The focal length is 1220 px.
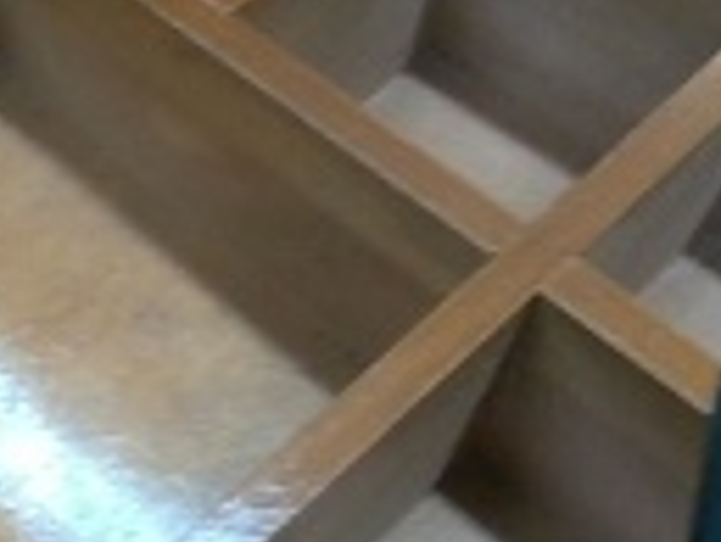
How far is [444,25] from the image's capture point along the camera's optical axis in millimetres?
244

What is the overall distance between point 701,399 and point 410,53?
0.11 meters

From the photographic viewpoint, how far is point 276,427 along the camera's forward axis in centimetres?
20.6

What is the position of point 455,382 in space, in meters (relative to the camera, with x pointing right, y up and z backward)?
(0.012, -0.015, -0.165)

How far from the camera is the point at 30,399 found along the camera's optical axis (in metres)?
0.20

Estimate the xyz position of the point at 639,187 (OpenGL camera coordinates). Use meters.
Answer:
(0.036, 0.011, -0.176)

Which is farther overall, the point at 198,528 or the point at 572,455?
the point at 572,455

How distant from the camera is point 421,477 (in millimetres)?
188

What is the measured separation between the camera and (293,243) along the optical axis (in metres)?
0.20

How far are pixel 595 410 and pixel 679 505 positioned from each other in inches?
0.66

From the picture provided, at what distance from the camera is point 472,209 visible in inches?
6.74

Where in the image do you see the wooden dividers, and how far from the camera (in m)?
(343, 449), 0.151 m

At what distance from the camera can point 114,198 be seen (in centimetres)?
22.9

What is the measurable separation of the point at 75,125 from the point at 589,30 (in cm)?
9.3

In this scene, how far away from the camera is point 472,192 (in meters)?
0.17

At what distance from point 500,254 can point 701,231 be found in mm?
69

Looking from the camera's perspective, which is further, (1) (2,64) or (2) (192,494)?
(1) (2,64)

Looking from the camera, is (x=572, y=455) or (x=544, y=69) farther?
(x=544, y=69)
